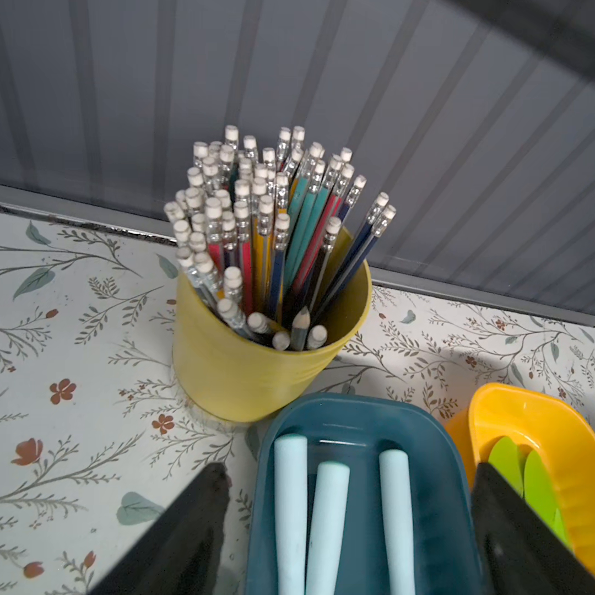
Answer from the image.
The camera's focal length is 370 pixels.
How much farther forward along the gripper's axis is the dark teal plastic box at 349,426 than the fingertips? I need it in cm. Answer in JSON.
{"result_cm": 17.2}
